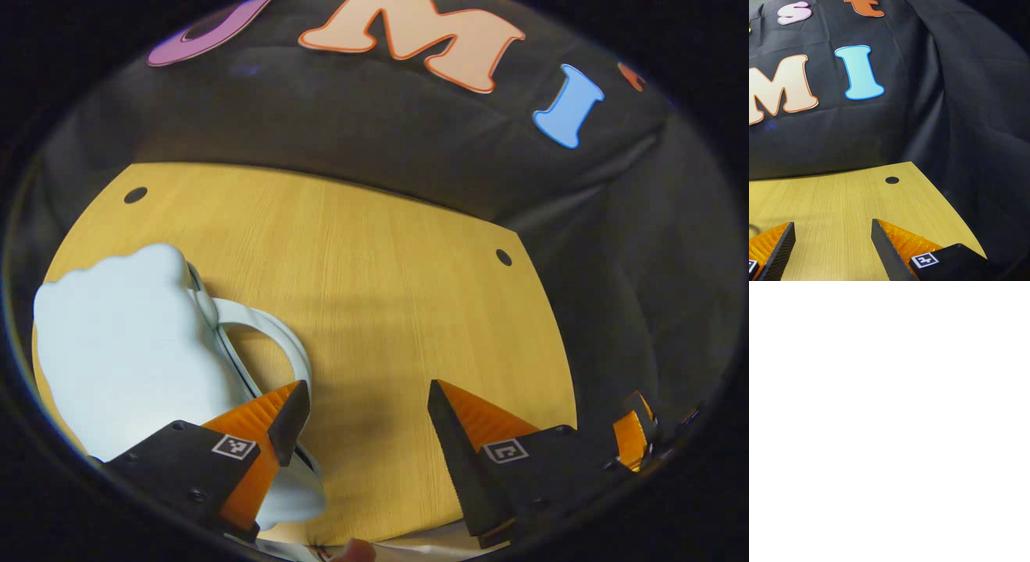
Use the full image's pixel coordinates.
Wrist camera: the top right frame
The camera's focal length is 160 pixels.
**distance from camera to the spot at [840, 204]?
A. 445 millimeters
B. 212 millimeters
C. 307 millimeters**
A

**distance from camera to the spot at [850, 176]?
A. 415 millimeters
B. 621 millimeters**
B

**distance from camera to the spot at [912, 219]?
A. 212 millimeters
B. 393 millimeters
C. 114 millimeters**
B

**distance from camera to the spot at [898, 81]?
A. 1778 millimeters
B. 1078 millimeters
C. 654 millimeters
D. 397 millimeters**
C

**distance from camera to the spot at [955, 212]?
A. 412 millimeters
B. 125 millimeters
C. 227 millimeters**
A

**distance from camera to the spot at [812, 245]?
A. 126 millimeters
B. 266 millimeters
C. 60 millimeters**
B

